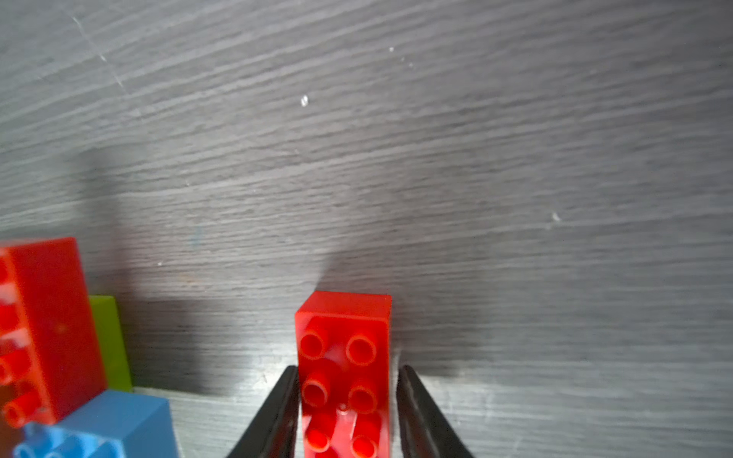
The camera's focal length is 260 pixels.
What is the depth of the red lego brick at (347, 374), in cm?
8.5
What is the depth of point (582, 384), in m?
0.088
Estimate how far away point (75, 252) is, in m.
0.104
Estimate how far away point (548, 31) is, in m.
0.075
